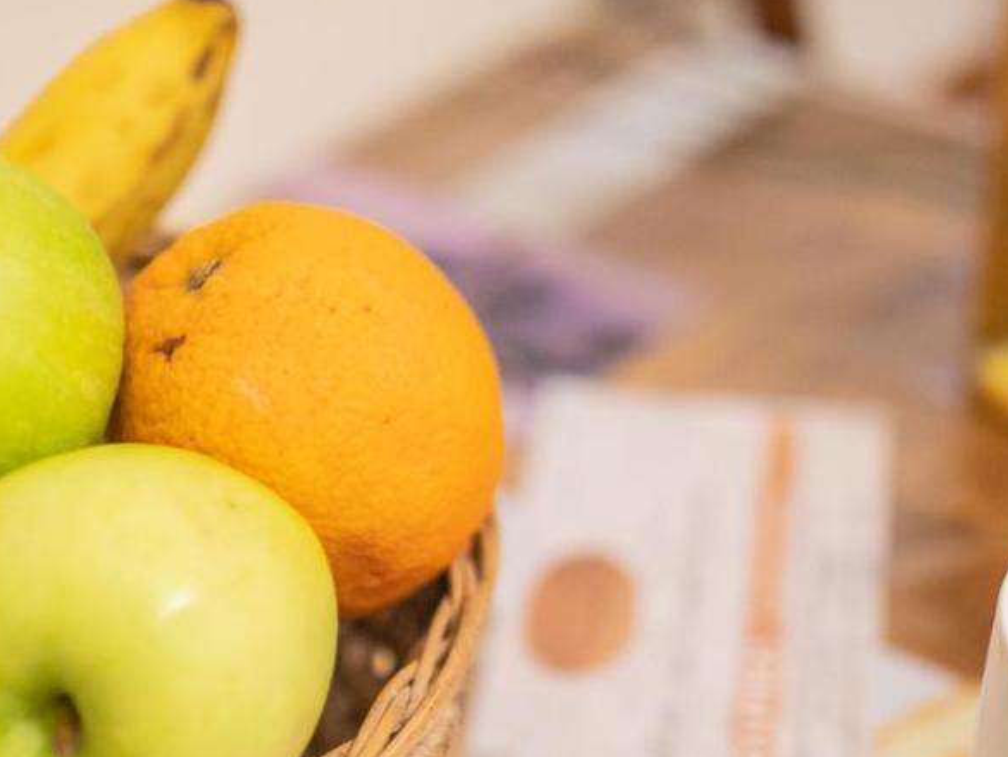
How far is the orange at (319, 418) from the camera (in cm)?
44.2
